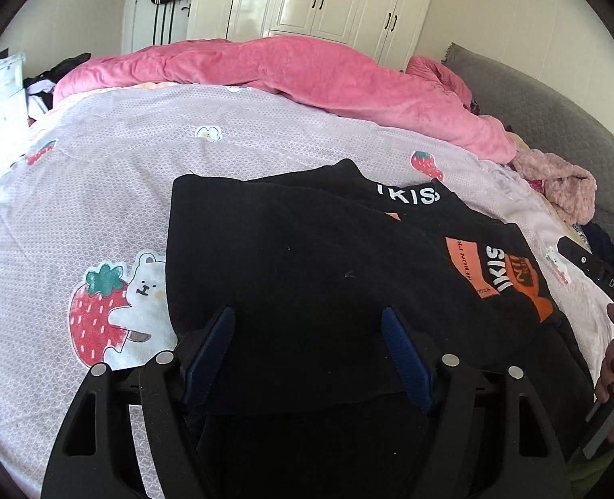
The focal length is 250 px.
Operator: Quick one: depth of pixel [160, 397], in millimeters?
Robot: I'd estimate 50 mm.
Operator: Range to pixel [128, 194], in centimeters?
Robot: 16.7 cm, roughly.
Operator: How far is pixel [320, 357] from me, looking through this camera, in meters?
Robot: Looks like 0.108 m.
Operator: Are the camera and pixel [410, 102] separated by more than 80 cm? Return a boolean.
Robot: false
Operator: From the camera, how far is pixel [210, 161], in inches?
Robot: About 8.7 in.
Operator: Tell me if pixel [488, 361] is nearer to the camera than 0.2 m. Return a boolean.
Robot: true
